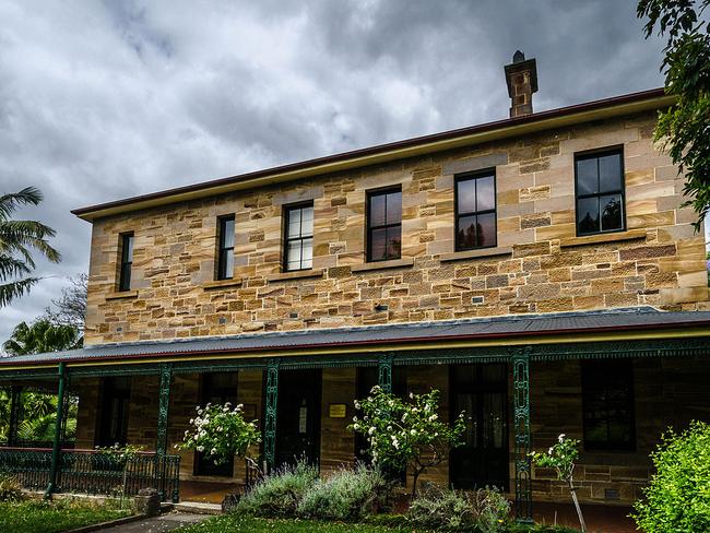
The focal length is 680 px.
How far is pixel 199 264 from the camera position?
14930mm

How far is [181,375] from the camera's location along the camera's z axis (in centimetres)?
1452

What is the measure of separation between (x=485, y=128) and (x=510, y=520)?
21.6 feet

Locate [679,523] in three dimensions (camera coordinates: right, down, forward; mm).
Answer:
(3013, 2385, 6312)

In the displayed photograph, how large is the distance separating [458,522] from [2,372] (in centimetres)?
991

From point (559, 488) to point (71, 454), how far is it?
883 centimetres

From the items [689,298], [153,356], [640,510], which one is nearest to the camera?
[640,510]

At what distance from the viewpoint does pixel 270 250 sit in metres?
14.2

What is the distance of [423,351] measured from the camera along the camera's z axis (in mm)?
9922

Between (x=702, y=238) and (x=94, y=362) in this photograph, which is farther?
(x=94, y=362)

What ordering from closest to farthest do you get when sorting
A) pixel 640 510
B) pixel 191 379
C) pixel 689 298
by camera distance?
pixel 640 510 < pixel 689 298 < pixel 191 379

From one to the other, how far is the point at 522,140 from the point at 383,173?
2.72m

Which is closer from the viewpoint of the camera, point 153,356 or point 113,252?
point 153,356

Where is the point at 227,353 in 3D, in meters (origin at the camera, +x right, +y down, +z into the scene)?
(-2.12, 1.45, 11.34)

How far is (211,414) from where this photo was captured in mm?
11023

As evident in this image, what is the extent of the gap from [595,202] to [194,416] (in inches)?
348

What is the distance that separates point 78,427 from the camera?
1562 centimetres

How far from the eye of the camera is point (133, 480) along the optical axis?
38.9ft

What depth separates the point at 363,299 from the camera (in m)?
12.9

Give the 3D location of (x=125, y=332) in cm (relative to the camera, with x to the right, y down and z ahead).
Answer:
(-528, 152, 1562)

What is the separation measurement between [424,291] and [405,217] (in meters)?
1.49

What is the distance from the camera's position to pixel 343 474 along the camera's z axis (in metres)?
10.0

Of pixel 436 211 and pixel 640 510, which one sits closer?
pixel 640 510
